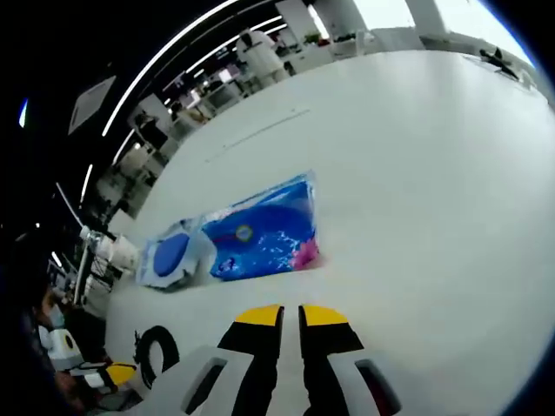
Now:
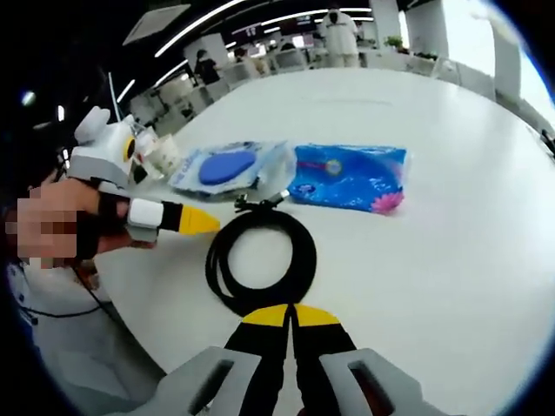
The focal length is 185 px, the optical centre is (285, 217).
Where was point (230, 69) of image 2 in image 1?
[172, 127]
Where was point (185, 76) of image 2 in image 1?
[137, 145]
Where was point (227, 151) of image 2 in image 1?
[169, 236]
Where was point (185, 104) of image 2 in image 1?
[146, 174]
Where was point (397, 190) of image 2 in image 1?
[309, 235]
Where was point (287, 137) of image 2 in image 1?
[212, 203]
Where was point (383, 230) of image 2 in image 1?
[306, 289]
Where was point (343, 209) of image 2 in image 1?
[266, 276]
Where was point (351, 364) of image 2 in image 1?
on the gripper
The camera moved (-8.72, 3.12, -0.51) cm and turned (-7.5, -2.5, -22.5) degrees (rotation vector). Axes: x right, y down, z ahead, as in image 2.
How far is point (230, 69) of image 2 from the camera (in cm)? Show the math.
Same point in image 1: (172, 127)
Lens distortion: too large to triangulate
Depth by eye ≈ 191.3 cm
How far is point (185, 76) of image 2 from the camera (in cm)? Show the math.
Same point in image 1: (137, 145)
Lens distortion: too large to triangulate
Depth by eye ≈ 279.5 cm
